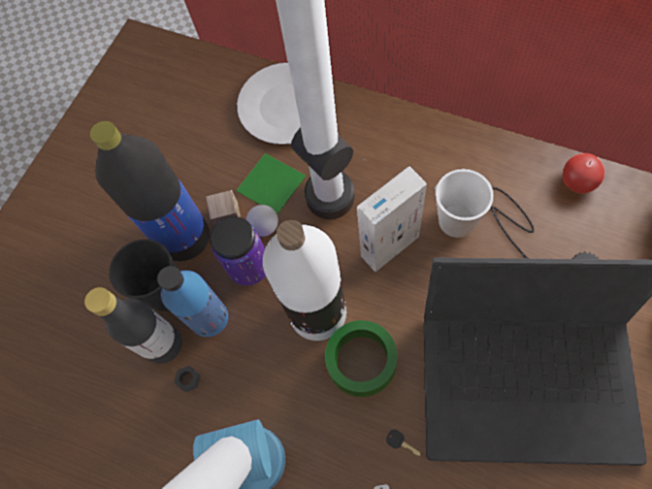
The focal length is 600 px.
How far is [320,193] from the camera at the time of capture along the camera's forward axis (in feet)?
3.115

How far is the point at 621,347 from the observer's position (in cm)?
86.4

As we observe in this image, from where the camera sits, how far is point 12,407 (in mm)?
922

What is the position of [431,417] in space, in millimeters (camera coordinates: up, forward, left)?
(-247, 851, -151)

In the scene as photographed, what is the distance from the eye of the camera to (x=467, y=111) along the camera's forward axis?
1.319 meters

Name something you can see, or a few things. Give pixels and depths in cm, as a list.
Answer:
- ball (263, 219): 95.3 cm
- block (222, 206): 97.5 cm

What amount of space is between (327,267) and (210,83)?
0.571 meters

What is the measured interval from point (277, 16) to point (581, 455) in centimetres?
102.5

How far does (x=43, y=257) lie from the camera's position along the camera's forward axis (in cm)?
101.4

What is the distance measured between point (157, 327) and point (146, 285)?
14.7 centimetres

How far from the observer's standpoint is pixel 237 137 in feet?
3.522

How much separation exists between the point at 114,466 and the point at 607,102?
3.464 feet

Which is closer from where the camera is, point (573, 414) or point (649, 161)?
point (573, 414)

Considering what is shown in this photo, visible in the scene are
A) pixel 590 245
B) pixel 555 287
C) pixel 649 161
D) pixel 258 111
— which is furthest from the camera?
pixel 649 161

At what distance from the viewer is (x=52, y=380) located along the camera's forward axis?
932 mm

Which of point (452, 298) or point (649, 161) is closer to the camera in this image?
point (452, 298)

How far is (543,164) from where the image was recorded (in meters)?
1.003

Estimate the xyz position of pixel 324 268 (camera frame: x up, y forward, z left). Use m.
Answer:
(-0.028, 0.701, 0.001)
